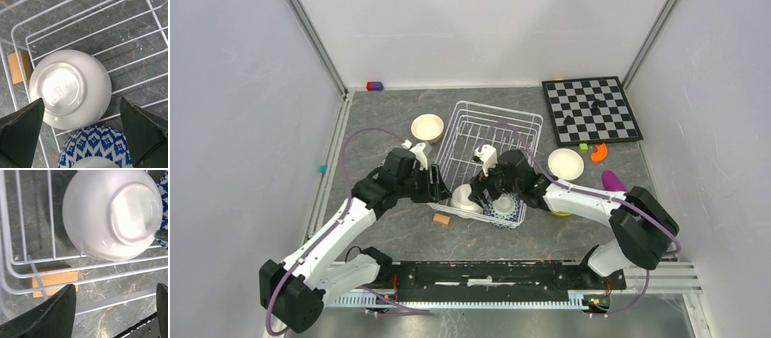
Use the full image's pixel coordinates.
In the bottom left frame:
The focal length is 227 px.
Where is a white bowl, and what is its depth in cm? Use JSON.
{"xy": [112, 209], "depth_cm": 19.9}
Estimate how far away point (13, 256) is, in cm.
24.0
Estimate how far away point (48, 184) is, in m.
0.24
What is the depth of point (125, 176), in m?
0.21
